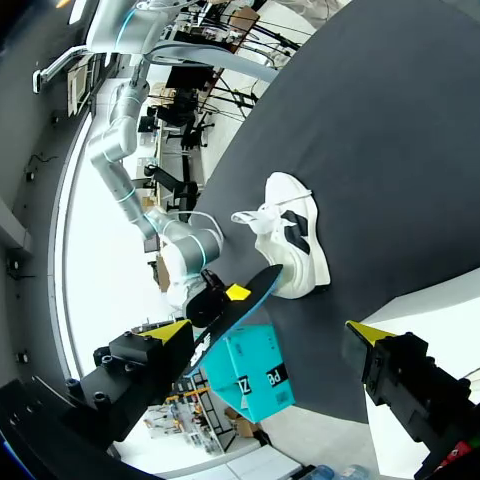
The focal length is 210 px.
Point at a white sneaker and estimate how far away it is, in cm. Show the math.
Pixel: (283, 224)
Endpoints: (259, 251), (316, 219)
Size in pixels = sqrt((316 - 259)**2 + (251 - 219)**2) = 65 px
Actual size ~ 14.0 cm
Distance = focal length * actual size / size in pixels = 210 * 14.0 / 65 = 45.2 cm
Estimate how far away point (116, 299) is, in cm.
252.4
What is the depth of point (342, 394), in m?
0.393
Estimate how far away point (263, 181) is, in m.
0.596
